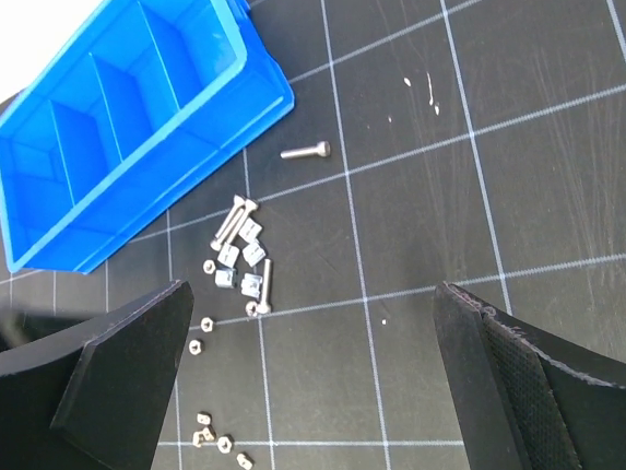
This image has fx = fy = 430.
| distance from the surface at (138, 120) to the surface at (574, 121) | 422 millimeters. |
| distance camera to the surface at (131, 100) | 492 millimeters. |
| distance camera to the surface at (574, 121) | 288 millimeters. |
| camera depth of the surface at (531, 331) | 95 millimeters. |
